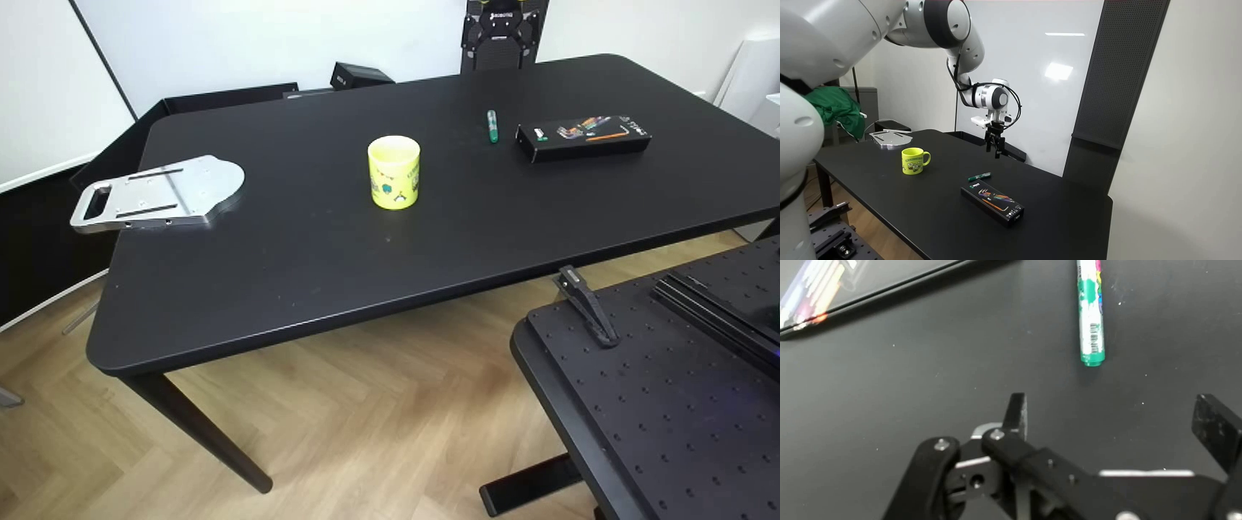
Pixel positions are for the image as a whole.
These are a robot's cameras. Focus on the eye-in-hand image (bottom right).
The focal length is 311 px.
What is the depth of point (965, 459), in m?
0.11
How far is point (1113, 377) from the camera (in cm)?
27.0
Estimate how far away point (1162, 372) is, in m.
0.27
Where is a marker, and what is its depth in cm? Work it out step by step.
Location: (1091, 298)
Endpoints: (1078, 290), (1101, 289)
Apparent span = sqrt((1101 - 1078)**2 + (290 - 289)**2) = 23 px
Real span ~ 1.7 cm
Depth = focal length * real span / apparent span = 311 * 1.7 / 23 = 23.0 cm
